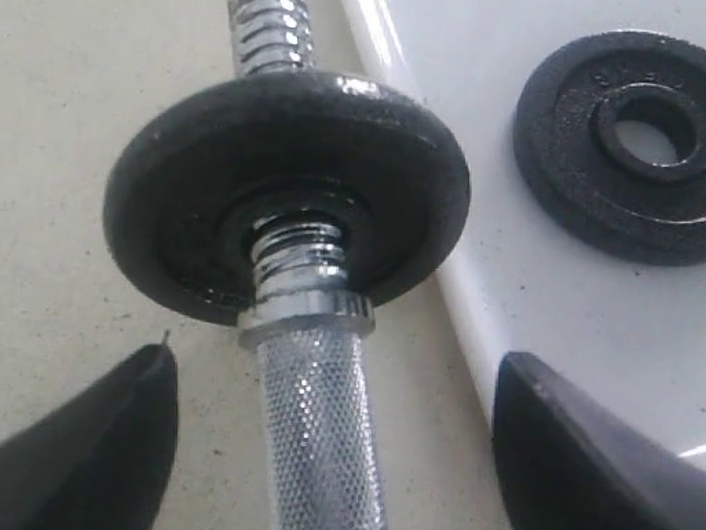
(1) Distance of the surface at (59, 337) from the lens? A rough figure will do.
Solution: 8 inches
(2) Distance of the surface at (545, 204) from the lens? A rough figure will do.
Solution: 9 inches
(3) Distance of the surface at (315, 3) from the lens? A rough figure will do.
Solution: 11 inches
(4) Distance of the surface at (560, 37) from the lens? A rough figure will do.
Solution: 10 inches
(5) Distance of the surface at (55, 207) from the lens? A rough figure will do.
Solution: 9 inches
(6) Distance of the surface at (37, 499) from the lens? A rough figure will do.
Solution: 3 inches
